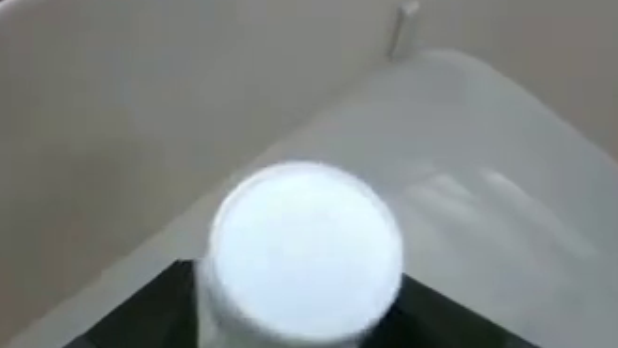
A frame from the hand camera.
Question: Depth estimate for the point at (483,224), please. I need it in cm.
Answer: It's roughly 15.7 centimeters from the lens.

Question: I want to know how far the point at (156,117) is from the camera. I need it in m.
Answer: It's 0.120 meters away.

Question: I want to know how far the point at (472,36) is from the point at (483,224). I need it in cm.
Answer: Close to 5.5 centimeters.

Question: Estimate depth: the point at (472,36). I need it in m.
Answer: 0.179 meters or so.

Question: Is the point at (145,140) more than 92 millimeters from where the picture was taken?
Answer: Yes.

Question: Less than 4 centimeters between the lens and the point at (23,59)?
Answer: No.

